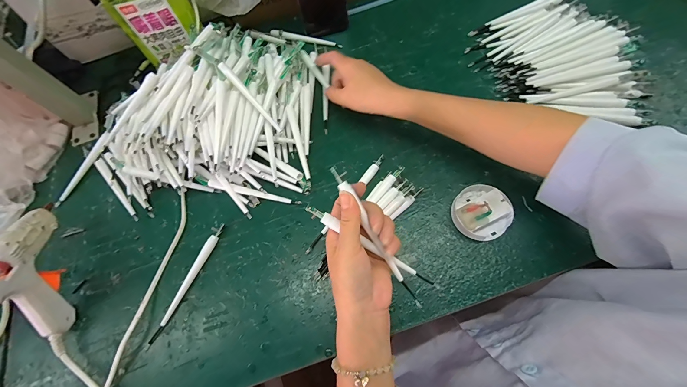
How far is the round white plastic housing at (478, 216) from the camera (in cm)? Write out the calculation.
Edges: (450, 214), (514, 214)
True size ≈ 7.6 cm
Size in pixels = 514 − 450 = 64 px
Focal length ≈ 300 px
Distance = focal length × true size ÷ size in pixels = 300 × 7.6 ÷ 64 = 35.6 cm
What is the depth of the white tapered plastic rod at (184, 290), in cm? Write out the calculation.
Edges: (222, 224), (148, 345)
True size ≈ 17.2 cm
Size in pixels = √((222 − 148)² + (345 − 224)²) = 142 px
Distance = focal length × true size ÷ size in pixels = 300 × 17.2 ÷ 142 = 36.3 cm
